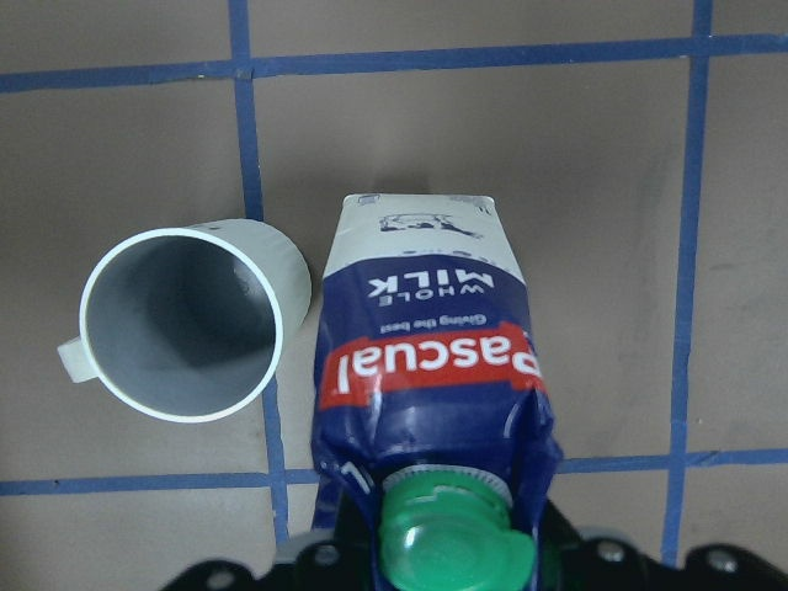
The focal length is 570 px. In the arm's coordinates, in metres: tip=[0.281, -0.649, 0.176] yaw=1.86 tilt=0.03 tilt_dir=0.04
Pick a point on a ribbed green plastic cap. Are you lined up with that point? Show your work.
Ribbed green plastic cap: pixel (450, 538)
Going straight down, the gripper lands at: (438, 501)
Gap right in the image: about 0.000 m
Gap up in the image: about 0.013 m (measured in the arm's xy plane; from this camera angle, the point appears below the landing spot)
Image right, in the arm's axes = (cos(yaw), sin(yaw)) = (cos(1.86), sin(1.86)) = (-0.285, 0.958)
Image up, in the arm's axes = (-sin(yaw), cos(yaw)) = (-0.958, -0.285)
Move = gap right * image right + gap up * image up = 0.000 * (-0.285, 0.958) + 0.013 * (-0.958, -0.285) = (-0.012, -0.004) m
Target = tip + move = (0.281, -0.649) + (-0.012, -0.004) = (0.269, -0.653) m
Length of the move = sqrt((-0.012)^2 + (-0.004)^2) = 0.013 m
Lined up (within 0.02 m)? 0.013 < 0.02, so yes
